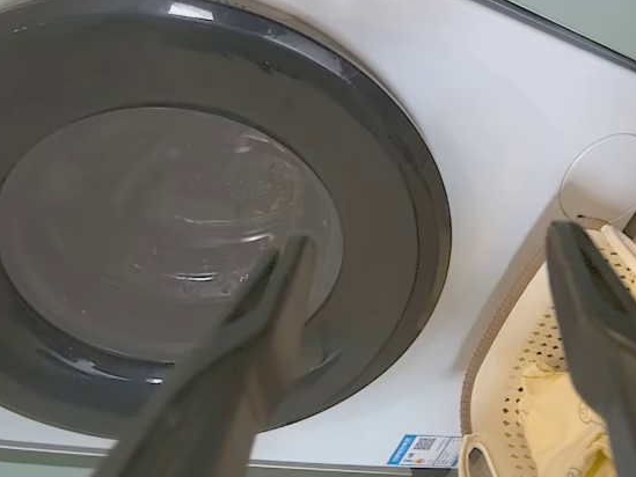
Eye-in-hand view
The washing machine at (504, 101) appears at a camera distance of 48.3 centimeters.
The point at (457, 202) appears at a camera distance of 54.3 centimeters.
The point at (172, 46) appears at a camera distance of 40.1 centimeters.
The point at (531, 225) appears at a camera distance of 57.0 centimeters.
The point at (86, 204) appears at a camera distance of 53.2 centimeters.
